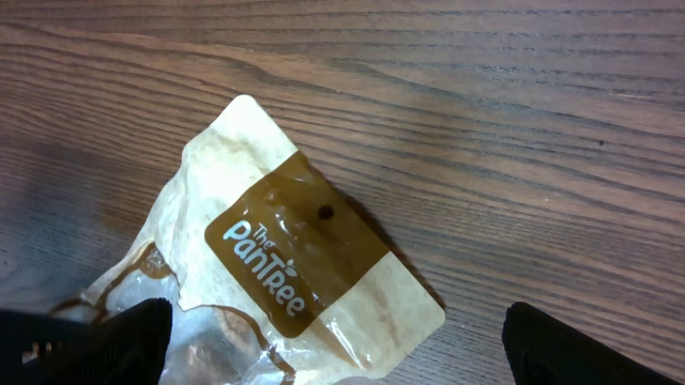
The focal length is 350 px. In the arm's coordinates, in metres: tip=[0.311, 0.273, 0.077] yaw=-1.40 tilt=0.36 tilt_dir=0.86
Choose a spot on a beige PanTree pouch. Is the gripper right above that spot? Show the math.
Beige PanTree pouch: at (305, 309)
Where the gripper would land: (378, 237)
Error right in the picture: about -0.035 m
Error up in the picture: about -0.036 m
Picture right, in the arm's axes = (cos(yaw), sin(yaw)) = (cos(-1.40), sin(-1.40)) = (0.170, -0.985)
Picture up, in the arm's axes = (-sin(yaw), cos(yaw)) = (0.985, 0.170)
Move = error right * picture right + error up * picture up = -0.035 * (0.170, -0.985) + (-0.036) * (0.985, 0.170) = (-0.041, 0.028) m
New position = tip + move = (0.311, 0.273) + (-0.041, 0.028) = (0.270, 0.301) m
Length of the move = sqrt((-0.041)^2 + 0.028^2) = 0.050 m
Lined up (within 0.02 m)? 0.050 >= 0.02, so no
